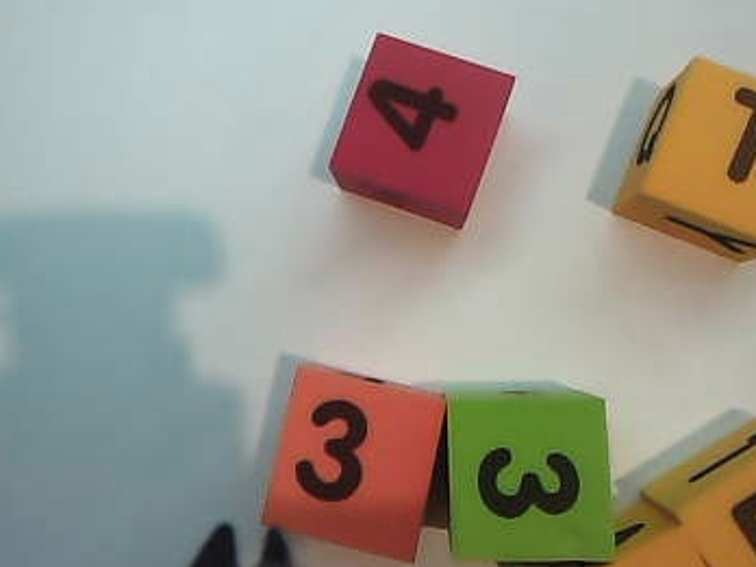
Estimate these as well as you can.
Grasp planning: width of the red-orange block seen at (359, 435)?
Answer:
5.0 cm
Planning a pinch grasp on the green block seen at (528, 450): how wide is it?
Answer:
5.0 cm
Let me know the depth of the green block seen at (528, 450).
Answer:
31.5 cm
